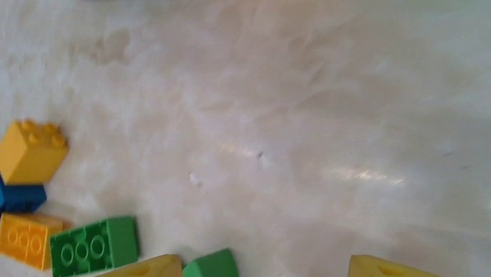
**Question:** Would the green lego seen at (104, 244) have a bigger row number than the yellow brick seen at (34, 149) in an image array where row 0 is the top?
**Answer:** yes

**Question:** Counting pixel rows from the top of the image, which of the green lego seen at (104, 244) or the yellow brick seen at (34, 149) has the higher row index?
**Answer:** the green lego

